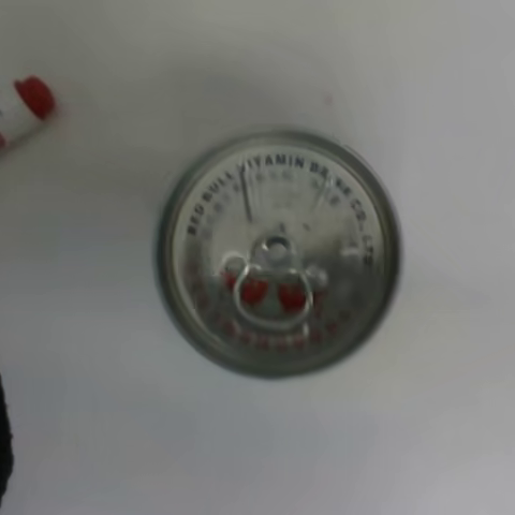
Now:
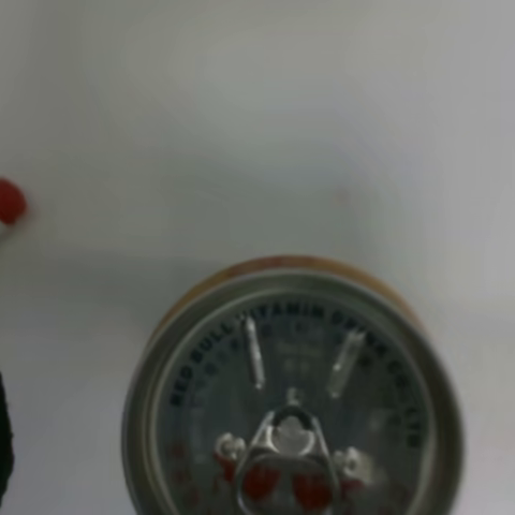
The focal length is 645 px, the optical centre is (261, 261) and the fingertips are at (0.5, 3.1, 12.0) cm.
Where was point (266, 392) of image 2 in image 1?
[259, 224]
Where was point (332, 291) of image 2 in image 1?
[310, 145]
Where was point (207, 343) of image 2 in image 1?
[215, 187]
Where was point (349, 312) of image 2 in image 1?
[323, 162]
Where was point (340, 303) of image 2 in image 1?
[316, 155]
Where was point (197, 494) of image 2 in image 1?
[208, 299]
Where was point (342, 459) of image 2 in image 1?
[315, 273]
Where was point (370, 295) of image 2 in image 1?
[339, 147]
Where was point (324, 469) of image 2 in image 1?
[301, 280]
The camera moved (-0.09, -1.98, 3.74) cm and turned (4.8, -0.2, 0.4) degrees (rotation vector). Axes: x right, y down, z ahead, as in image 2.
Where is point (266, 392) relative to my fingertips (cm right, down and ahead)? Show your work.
In image 1: (259, 224)
Lens distortion: small
Without the rotation = (259, 224) rotated by (-4.8, 0.2, -0.4) degrees = (261, 278)
Parallax in y = 278 - 392 = -114 px
Pixels from centre = 278 - 261 = 17 px
Depth = (focal length × move down - pixels from centre × move ahead) / parallax = (645 × (-1.98) - 17 × 3.74) / (-114) = (-1277.1 - 63.58) / (-114) = -1340.68 / (-114) = 11.8 cm
Right of the camera = (x - centre x) × depth / focal length = (266 - 261) × 11.8 / 645 = 0.1 cm
Down from the camera = (y - centre y) × depth / focal length = (392 - 261) × 11.8 / 645 = 2.4 cm
From the fingertips = (right, down, depth) - fingertips = (0.1, 2.4, 11.8) - (0.5, 3.1, 12.0) = (-0.4, -0.7, -0.2) cm
Between the fingers? yes
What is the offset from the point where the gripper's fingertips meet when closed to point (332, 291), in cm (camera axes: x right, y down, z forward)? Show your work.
In image 1: (310, 145)
Lens distortion: small
Without the rotation = (310, 145) rotated by (-4.8, 0.2, -0.4) degrees = (311, 200)
Parallax in y = 200 - 291 = -91 px
Pixels from centre = 200 - 261 = -61 px
Depth = (focal length × move down - pixels from centre × move ahead) / parallax = (645 × (-1.98) - (-61) × 3.74) / (-91) = (-1277.1 - (-228.14)) / (-91) = -1048.96 / (-91) = 11.5 cm
Right of the camera = (x - centre x) × depth / focal length = (332 - 261) × 11.5 / 645 = 1.3 cm
Down from the camera = (y - centre y) × depth / focal length = (291 - 261) × 11.5 / 645 = 0.5 cm
From the fingertips = (right, down, depth) - fingertips = (1.3, 0.5, 11.5) - (0.5, 3.1, 12.0) = (0.8, -2.6, -0.5) cm
Between the fingers? no
